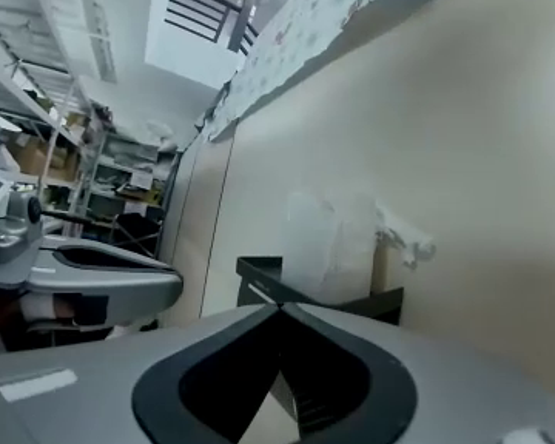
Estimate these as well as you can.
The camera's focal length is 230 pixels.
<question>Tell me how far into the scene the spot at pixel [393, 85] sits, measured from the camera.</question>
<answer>23.8 centimetres.</answer>
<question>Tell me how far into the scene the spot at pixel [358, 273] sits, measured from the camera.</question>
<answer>19.7 centimetres.</answer>
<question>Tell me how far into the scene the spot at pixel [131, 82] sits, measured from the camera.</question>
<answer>243.3 centimetres.</answer>
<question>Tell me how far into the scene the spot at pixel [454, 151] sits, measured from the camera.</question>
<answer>17.7 centimetres.</answer>
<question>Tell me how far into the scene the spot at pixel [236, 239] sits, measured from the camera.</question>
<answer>58.6 centimetres.</answer>
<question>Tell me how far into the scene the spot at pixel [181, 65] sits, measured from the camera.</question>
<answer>221.6 centimetres.</answer>
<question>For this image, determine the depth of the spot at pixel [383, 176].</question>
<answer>24.6 centimetres.</answer>
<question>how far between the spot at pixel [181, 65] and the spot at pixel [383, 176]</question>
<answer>292.3 centimetres.</answer>
